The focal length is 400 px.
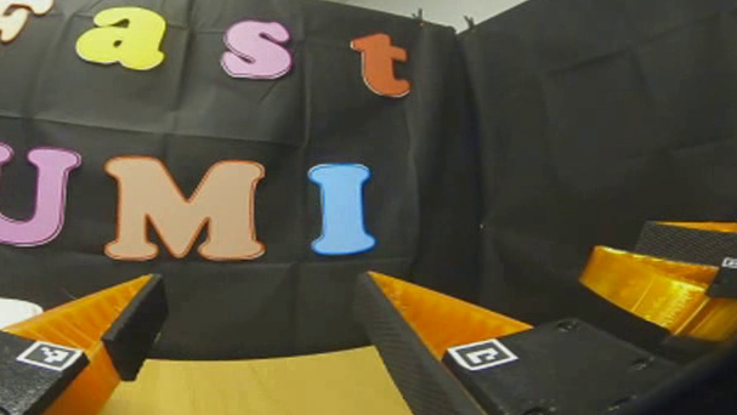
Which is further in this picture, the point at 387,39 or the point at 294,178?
the point at 387,39

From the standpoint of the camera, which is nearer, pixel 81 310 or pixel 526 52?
pixel 81 310

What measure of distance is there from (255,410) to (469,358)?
0.672 meters

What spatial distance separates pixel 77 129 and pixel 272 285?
1.880 feet

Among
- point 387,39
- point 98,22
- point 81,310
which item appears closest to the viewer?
point 81,310

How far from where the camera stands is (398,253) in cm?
92.4

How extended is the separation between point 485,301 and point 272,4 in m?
1.079

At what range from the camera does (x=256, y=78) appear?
86.2 centimetres

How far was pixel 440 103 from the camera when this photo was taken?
0.913 metres

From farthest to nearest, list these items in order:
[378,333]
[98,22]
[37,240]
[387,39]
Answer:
[387,39] → [98,22] → [37,240] → [378,333]

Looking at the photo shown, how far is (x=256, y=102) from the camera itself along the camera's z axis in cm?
84.3

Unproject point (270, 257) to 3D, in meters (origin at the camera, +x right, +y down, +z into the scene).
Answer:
(-0.205, 0.128, 0.806)

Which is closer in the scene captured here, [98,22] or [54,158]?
[54,158]

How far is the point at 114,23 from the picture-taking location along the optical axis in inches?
27.27

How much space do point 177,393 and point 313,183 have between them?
0.594 m

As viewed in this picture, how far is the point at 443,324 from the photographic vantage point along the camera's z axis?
0.394 ft

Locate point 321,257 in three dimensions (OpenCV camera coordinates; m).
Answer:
(-0.101, 0.131, 0.860)

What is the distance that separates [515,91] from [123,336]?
94.2 cm

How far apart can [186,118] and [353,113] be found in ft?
1.362

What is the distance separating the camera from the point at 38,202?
22.06 inches

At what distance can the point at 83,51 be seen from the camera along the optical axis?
2.095 ft

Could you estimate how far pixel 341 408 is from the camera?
0.648 meters

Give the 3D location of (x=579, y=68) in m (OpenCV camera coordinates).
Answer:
(0.548, -0.333, 0.792)
